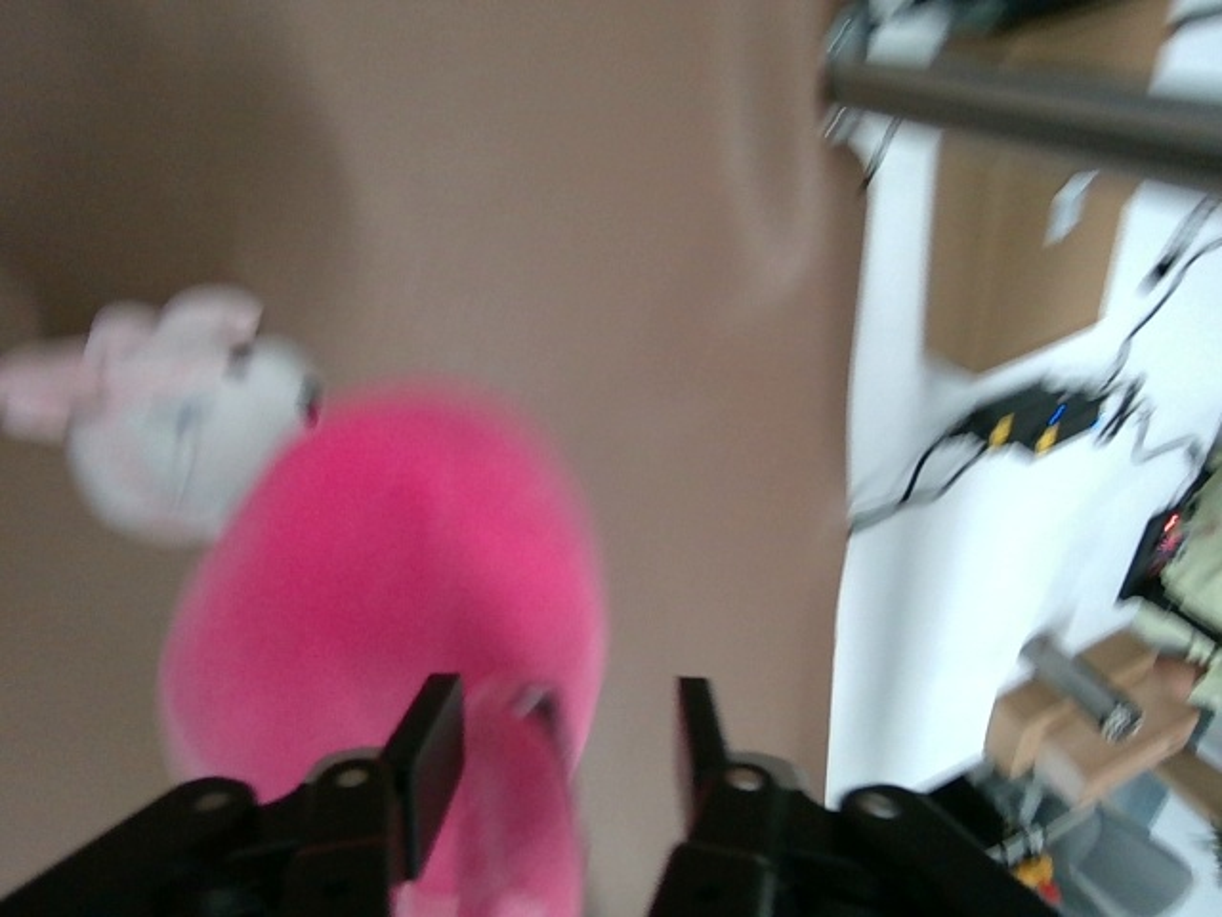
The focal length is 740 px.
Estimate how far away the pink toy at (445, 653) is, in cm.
19.4
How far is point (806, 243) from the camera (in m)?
0.592
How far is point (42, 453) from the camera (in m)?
0.454
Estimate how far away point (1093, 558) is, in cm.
111.9
